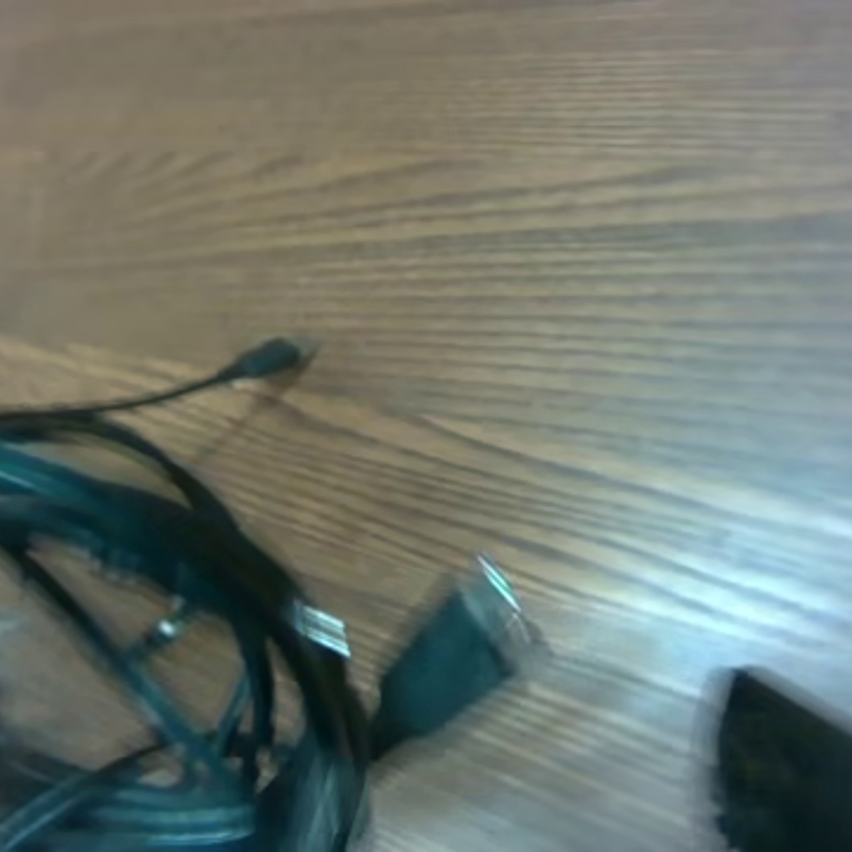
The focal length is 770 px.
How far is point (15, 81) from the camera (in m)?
0.51
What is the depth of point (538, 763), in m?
0.25
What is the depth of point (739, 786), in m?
0.09
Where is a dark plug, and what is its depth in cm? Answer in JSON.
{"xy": [472, 647], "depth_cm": 12.2}
